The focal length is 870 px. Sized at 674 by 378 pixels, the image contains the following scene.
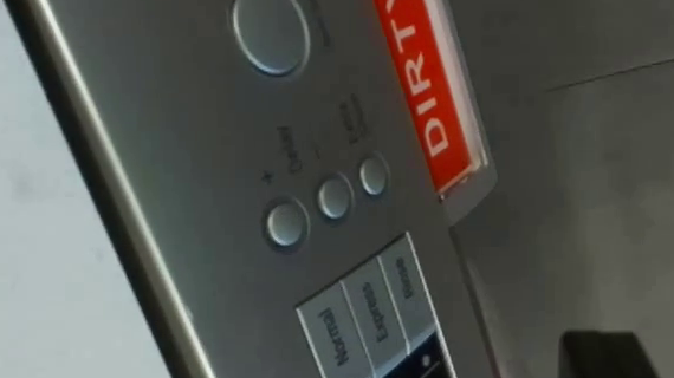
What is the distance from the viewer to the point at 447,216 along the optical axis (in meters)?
0.263

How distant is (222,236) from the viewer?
0.188 m

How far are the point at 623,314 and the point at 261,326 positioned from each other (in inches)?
34.35

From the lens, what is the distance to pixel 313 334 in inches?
7.94

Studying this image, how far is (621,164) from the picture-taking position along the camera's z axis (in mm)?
925

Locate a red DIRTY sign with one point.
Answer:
(413, 60)

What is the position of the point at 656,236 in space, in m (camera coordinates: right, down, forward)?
(0.357, 0.052, 0.935)

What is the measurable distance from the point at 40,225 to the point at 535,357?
0.957 meters

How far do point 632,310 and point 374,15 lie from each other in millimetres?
833

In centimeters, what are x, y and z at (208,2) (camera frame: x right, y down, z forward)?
(-2.6, -3.9, 19.2)

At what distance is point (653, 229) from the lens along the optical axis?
0.935 meters

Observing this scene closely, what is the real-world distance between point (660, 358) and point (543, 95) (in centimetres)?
34.6

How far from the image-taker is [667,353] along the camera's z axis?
0.977 metres

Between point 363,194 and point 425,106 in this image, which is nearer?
point 363,194

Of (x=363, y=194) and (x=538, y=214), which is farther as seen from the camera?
(x=538, y=214)

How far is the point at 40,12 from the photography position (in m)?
0.169

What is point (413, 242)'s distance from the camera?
23.2 cm

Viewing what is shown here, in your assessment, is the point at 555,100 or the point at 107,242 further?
the point at 555,100

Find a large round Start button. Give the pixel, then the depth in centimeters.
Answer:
(269,26), 20.3 centimeters
